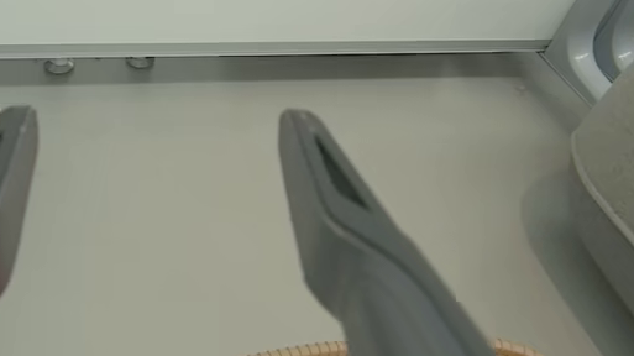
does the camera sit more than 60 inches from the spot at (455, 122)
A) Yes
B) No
B
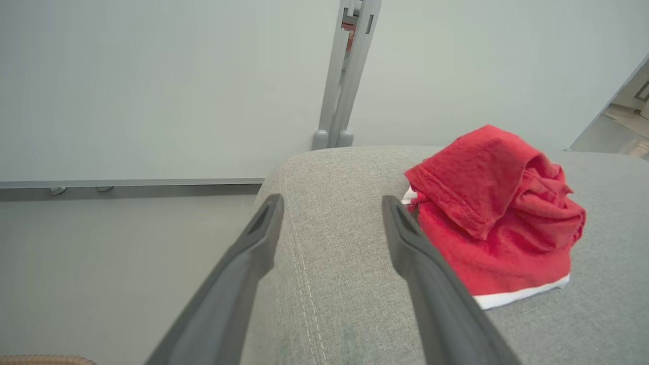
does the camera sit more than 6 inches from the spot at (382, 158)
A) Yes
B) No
A
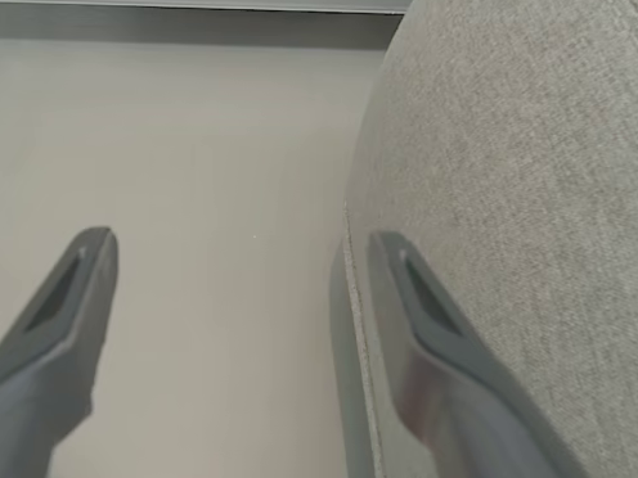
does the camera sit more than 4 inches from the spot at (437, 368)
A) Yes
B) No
B
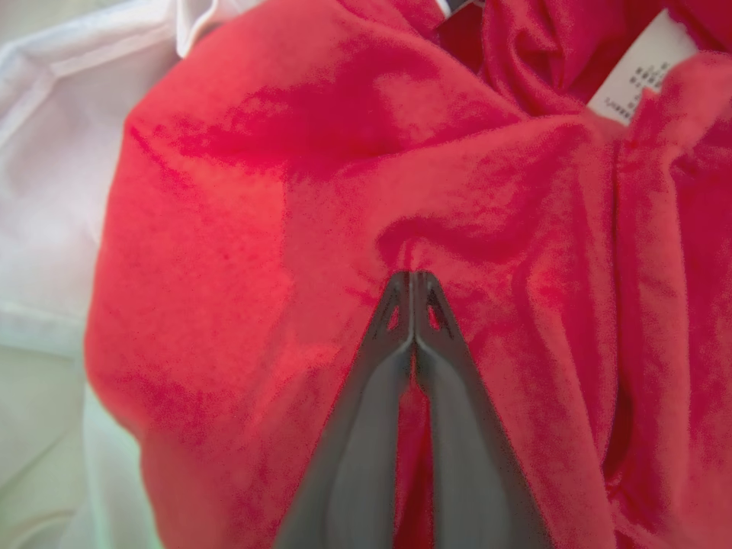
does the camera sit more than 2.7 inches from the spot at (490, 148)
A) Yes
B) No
A
